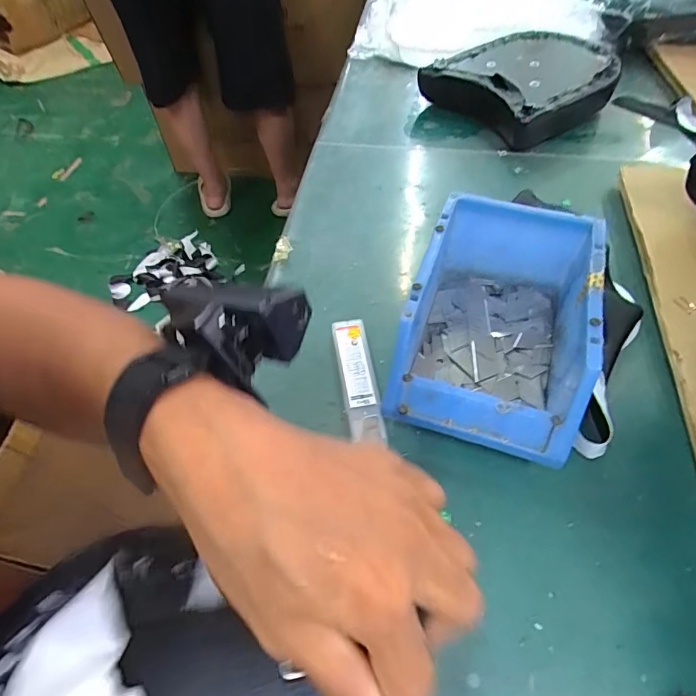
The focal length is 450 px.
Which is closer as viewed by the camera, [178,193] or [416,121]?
[416,121]

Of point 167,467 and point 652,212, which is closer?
point 167,467

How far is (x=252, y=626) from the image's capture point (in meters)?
0.149

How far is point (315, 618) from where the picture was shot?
5.63 inches

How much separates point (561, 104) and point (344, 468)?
50.3 cm

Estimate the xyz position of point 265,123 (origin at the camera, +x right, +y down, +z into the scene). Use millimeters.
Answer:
(-241, -655, 1306)

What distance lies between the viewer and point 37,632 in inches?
7.93

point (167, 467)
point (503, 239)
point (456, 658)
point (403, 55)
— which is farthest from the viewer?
point (403, 55)

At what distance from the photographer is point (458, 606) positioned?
0.556 feet

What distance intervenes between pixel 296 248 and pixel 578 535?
12.46 inches

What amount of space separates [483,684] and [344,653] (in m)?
0.125

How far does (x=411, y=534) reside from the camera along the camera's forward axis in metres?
0.160

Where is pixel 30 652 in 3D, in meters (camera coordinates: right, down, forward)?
(-0.140, 0.134, 0.198)

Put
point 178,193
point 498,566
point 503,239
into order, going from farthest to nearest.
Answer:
point 178,193, point 503,239, point 498,566

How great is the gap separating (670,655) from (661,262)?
0.978 ft

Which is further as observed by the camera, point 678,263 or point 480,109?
point 480,109

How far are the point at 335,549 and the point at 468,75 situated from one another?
57.2 cm

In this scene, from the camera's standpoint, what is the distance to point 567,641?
0.789 ft

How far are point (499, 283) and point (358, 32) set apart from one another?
1.718 feet

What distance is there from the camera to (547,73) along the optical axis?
557mm

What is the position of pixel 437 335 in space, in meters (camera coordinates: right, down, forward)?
(0.071, -0.010, 0.358)

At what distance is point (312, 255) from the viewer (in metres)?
0.413

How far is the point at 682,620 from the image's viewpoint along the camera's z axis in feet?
0.799
